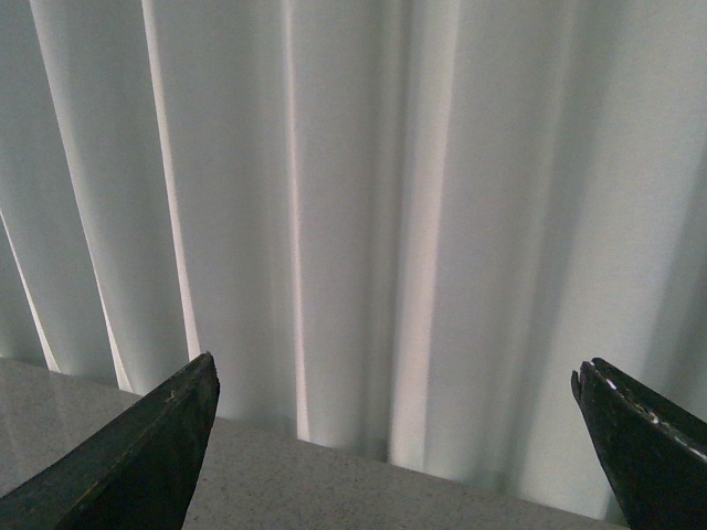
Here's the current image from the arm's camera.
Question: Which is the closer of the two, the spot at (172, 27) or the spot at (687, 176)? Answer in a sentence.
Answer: It's the spot at (687, 176).

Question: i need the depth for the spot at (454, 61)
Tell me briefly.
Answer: About 382 mm from the camera.

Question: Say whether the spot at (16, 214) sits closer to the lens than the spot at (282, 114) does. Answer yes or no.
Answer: No

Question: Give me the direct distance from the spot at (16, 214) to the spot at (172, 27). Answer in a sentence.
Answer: I'd say 395 mm.

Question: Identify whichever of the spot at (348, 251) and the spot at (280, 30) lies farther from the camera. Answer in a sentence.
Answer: The more distant is the spot at (348, 251).

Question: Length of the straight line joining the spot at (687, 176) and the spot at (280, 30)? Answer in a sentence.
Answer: I get 384 mm.

